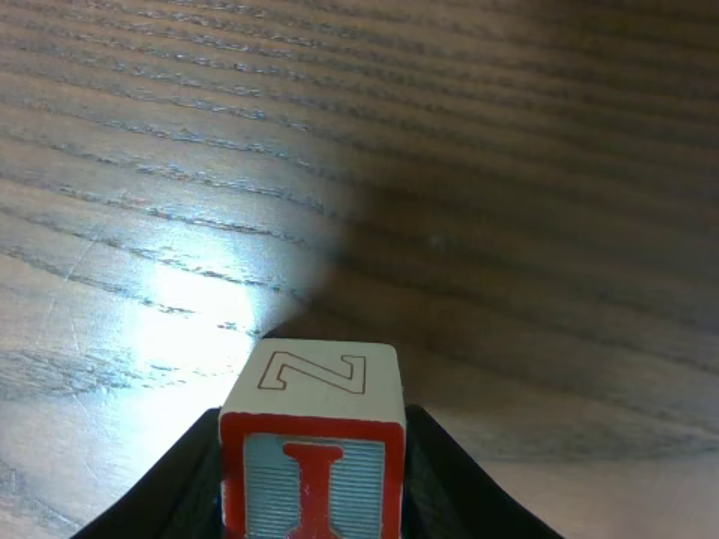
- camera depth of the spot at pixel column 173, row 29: 9.0 cm.
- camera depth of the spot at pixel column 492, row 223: 9.9 cm.
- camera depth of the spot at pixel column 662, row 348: 10.5 cm.
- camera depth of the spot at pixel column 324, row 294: 10.3 cm.
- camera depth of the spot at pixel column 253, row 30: 9.1 cm.
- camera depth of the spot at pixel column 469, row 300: 10.3 cm.
